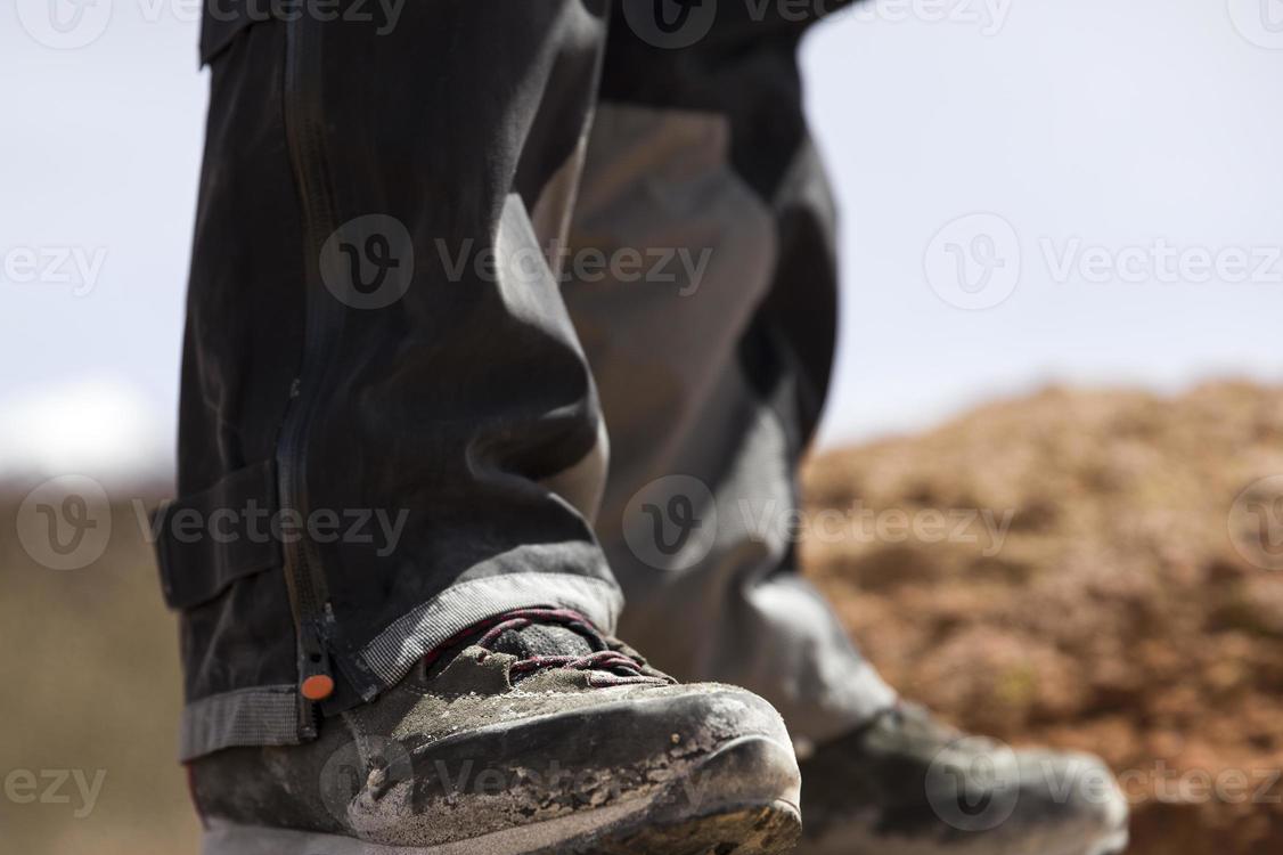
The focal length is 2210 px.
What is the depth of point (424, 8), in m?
0.979
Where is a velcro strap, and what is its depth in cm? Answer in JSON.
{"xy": [218, 536], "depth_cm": 101.7}
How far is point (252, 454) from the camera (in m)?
0.997
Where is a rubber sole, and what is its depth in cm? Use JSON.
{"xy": [542, 848], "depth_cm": 88.4}
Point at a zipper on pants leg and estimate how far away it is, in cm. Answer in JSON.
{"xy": [312, 356], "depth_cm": 98.9}
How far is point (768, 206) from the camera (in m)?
1.296
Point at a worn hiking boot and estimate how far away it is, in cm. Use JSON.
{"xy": [508, 784], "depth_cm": 89.1}
